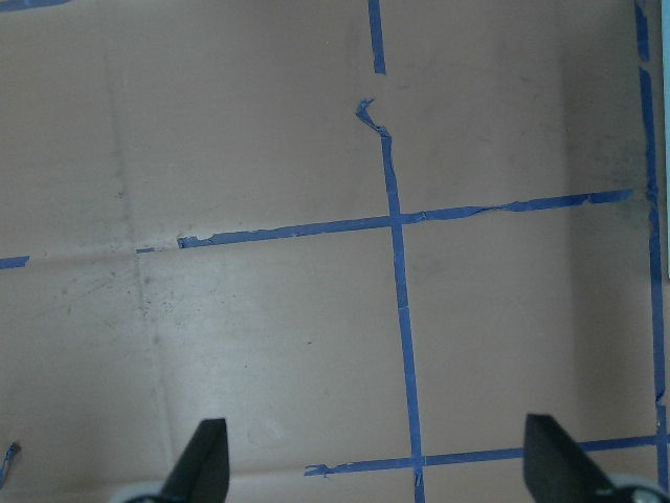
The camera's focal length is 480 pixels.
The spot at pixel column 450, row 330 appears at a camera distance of 469 mm.
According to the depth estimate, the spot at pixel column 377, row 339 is 472 mm from the camera.
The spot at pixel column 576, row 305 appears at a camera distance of 462 mm.
